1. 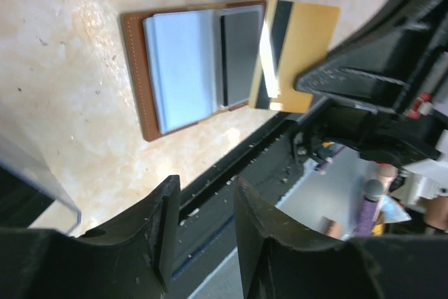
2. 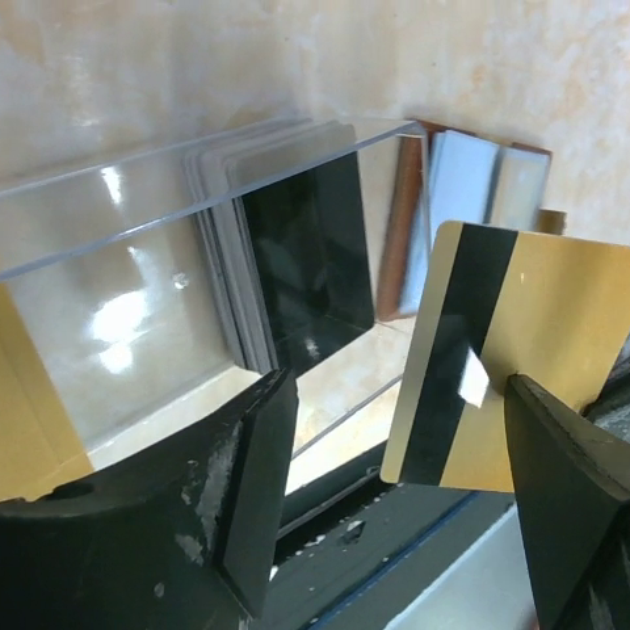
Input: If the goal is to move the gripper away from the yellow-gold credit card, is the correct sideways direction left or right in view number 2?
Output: Left
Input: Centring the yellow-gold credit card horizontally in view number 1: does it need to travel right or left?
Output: Left
